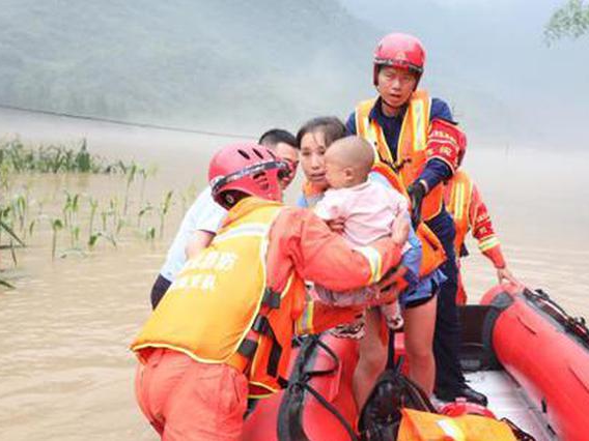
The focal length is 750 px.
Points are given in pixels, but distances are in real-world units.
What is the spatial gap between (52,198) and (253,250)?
369 inches

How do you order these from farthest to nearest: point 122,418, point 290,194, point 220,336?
1. point 290,194
2. point 122,418
3. point 220,336

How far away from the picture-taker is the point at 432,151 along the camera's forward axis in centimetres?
319

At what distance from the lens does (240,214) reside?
2.54m

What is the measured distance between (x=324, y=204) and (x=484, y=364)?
2465 millimetres

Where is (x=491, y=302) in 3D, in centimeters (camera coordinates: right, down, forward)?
(125, 53, 478)

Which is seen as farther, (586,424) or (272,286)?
(586,424)

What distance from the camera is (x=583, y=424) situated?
3.21 meters

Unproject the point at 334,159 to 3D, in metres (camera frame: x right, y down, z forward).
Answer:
(0.15, -0.22, 2.73)

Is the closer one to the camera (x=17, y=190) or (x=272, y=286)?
(x=272, y=286)

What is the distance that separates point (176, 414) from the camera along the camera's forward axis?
2183 mm

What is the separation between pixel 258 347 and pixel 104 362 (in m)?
3.05

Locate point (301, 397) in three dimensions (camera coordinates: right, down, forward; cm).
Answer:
(2, 65, 275)

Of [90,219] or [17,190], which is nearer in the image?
[90,219]

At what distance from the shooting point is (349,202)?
8.84ft

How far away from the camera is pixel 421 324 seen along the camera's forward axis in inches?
126

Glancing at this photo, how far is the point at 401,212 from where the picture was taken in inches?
109

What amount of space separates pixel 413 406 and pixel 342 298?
2.14 ft

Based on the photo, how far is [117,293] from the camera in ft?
21.7

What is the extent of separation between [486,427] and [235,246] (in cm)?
104

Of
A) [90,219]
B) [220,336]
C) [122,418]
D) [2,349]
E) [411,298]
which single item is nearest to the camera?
[220,336]

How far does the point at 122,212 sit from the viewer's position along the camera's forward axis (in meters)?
10.7

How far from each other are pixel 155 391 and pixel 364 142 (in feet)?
3.79
